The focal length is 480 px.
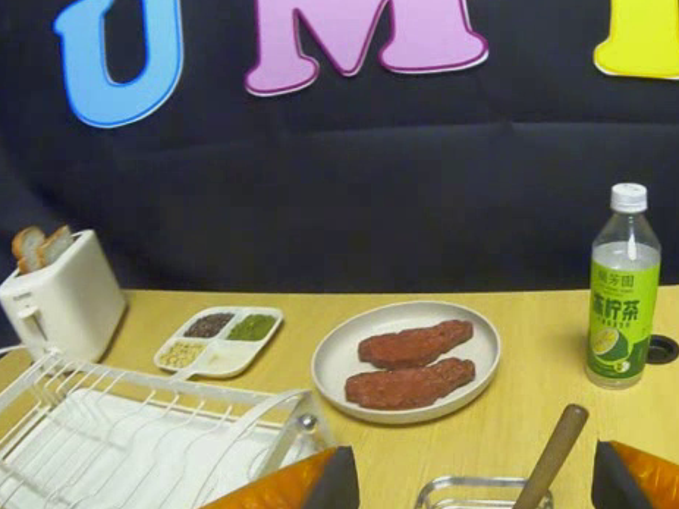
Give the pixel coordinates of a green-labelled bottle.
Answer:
[624,301]

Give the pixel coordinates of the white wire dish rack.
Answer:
(91, 440)

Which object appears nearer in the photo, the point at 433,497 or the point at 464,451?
the point at 433,497

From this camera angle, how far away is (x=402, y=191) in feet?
2.23

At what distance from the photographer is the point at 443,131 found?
631mm

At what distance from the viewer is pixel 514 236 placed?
2.191 feet

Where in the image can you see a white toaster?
(62, 301)

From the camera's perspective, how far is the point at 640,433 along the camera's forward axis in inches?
12.01

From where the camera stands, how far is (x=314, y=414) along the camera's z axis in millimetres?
372

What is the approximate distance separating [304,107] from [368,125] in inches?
3.92

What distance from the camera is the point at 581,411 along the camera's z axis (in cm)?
21.0

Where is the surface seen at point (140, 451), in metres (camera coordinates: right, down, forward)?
(-0.214, 0.215, 0.415)

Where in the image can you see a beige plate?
(330, 367)

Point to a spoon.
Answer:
(538, 487)

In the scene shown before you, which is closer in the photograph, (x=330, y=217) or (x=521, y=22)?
(x=521, y=22)

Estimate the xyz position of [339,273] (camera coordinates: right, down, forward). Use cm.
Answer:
(-0.1, 3.4, 75.7)

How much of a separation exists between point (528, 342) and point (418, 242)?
0.28 m

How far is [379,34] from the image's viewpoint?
23.40 inches

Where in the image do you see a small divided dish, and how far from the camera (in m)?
(219, 341), 0.608 m

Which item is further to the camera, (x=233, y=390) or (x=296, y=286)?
(x=296, y=286)

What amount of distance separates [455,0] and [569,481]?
2.120 feet

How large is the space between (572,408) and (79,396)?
1.836 ft

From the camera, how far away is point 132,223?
81.5cm
